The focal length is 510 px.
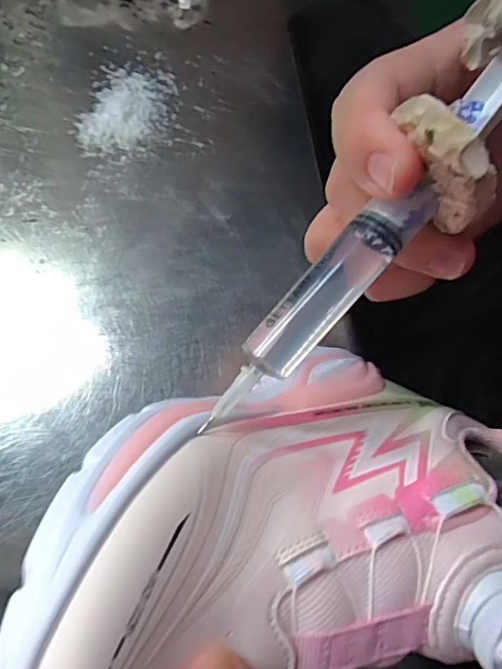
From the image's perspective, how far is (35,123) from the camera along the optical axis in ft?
1.123

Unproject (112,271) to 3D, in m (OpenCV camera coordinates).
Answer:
(-0.088, -0.039, 0.317)

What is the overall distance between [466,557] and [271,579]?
60 millimetres

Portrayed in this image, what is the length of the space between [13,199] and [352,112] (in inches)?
9.63

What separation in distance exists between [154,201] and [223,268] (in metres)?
0.064

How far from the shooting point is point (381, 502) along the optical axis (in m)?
0.168

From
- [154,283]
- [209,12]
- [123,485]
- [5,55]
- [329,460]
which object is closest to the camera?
[123,485]

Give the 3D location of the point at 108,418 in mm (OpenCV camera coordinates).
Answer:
(-83, 49, 284)

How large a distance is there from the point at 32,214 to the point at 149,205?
0.249ft

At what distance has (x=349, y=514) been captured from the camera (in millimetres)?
162

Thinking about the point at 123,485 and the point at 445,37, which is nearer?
the point at 123,485

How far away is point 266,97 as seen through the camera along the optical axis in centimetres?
38.5

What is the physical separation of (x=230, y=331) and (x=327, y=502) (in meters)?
0.168

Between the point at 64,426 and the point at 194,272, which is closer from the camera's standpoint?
the point at 64,426

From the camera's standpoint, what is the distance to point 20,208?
0.319 metres

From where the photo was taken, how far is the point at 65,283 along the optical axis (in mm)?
309

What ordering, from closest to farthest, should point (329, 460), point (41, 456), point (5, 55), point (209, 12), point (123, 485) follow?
1. point (123, 485)
2. point (329, 460)
3. point (41, 456)
4. point (5, 55)
5. point (209, 12)

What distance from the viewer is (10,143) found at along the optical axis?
1.093ft

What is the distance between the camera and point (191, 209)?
1.115ft

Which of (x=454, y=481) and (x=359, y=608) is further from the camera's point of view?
(x=454, y=481)

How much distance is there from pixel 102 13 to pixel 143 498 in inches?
15.68

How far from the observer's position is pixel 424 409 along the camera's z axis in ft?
0.753

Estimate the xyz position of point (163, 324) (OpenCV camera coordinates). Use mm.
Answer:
(-55, -5, 312)
